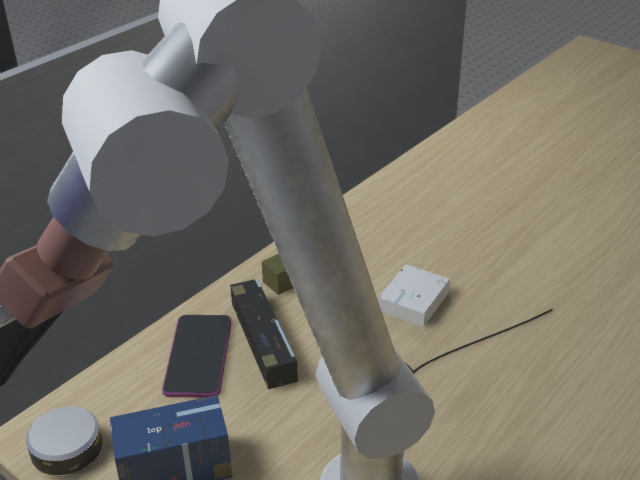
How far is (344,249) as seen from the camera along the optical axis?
0.728m

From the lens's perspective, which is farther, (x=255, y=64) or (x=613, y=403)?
(x=613, y=403)

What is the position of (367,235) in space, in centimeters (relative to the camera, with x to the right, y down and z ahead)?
(7.7, -0.7, 142.1)

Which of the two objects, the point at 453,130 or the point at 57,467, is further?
the point at 453,130

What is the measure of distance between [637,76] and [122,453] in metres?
1.411

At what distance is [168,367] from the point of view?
3.831 ft

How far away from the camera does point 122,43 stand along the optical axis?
143.0cm

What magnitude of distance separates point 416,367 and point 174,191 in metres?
0.689

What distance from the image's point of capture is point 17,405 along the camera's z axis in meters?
1.549

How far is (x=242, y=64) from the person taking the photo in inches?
22.79

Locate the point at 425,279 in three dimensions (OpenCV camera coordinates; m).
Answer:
(0.154, 0.058, 1.285)

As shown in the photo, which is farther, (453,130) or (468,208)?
(453,130)

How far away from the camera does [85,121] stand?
0.546 m

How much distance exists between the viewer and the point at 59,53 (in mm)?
1355

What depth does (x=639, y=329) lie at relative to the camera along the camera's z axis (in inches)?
48.41

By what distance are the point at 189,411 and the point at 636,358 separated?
602mm

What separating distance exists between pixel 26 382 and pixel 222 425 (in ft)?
2.241
